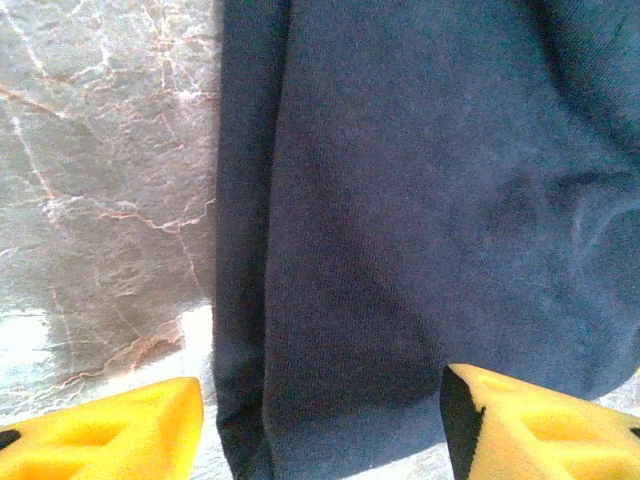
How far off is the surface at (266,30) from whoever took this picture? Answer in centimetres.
about 9.4 centimetres
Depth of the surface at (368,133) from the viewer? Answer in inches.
about 4.3 inches
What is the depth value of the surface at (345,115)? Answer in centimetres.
about 10.5 centimetres
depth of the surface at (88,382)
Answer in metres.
about 0.101 metres
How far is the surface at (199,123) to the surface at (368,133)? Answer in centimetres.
about 4.5 centimetres
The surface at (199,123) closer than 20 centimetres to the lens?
yes
